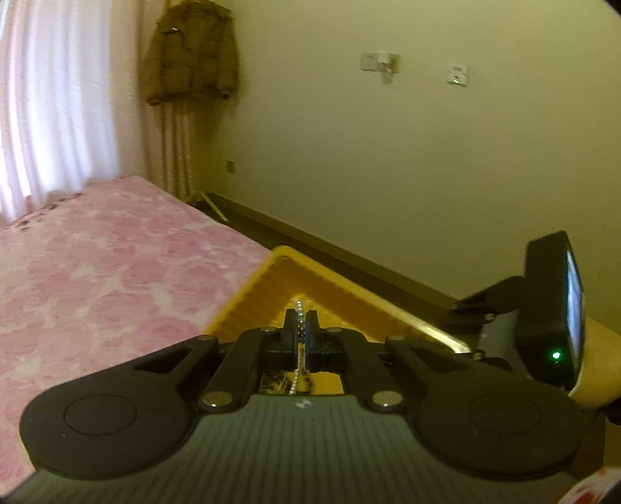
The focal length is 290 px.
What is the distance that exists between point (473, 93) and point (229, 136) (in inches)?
60.68

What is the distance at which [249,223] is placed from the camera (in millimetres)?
1947

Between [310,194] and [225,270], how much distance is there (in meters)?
1.13

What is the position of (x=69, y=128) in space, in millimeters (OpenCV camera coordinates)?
(-1333, -665, 1136)

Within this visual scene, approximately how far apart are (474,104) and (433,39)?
1.027 feet

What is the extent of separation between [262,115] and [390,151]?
2.725 ft

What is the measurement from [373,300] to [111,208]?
89.8 centimetres

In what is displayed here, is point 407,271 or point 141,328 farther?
point 407,271

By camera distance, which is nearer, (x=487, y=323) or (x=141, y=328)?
(x=487, y=323)

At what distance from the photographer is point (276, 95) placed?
4.832ft

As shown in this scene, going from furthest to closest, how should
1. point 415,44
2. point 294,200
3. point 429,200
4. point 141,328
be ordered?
point 294,200 → point 429,200 → point 415,44 → point 141,328

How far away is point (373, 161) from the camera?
50.10 inches

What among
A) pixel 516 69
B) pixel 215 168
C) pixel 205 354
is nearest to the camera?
pixel 205 354

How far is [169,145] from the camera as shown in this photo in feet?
5.61

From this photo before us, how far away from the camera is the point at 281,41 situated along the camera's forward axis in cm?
129.2

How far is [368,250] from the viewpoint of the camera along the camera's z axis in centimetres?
150.4

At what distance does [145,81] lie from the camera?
1.32 m

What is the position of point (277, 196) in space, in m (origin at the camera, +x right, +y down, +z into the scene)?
(-0.161, -0.301, 1.788)

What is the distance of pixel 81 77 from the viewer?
1060mm

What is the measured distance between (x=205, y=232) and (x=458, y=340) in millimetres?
603

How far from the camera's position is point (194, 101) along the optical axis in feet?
5.45

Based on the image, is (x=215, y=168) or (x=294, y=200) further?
(x=215, y=168)

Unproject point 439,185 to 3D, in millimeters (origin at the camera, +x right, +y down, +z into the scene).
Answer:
(575, -250, 1115)
